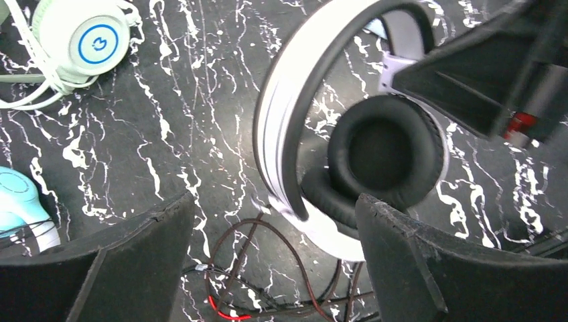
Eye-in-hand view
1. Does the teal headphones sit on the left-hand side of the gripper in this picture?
yes
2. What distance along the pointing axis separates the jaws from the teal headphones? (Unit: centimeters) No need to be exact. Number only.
9
